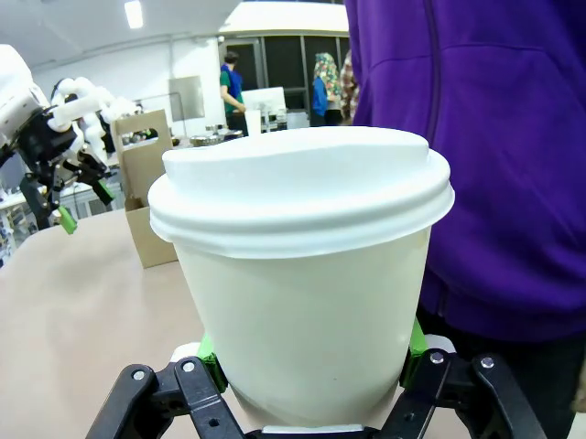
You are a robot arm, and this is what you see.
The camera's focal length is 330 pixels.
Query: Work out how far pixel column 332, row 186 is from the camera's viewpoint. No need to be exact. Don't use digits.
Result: Six centimetres
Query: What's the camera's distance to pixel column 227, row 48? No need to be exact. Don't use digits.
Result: Five hundred fifty centimetres
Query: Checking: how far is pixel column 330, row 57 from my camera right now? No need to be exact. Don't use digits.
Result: Four hundred twelve centimetres
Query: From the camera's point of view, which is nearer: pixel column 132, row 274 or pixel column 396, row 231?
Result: Pixel column 396, row 231
